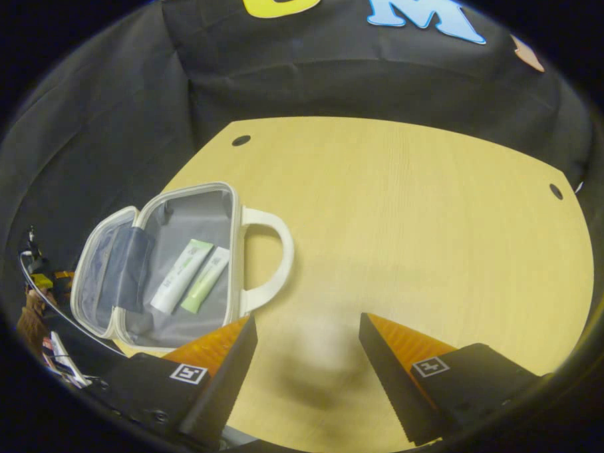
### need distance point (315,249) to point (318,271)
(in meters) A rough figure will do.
About 0.04 meters apart.

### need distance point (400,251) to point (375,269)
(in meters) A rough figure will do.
About 0.05 meters apart.

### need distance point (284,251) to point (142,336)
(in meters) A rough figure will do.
About 0.28 meters apart.

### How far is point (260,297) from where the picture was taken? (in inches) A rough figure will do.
Maybe 9 inches.

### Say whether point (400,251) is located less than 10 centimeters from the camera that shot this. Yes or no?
no

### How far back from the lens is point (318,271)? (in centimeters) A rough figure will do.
It's 28 centimeters away.

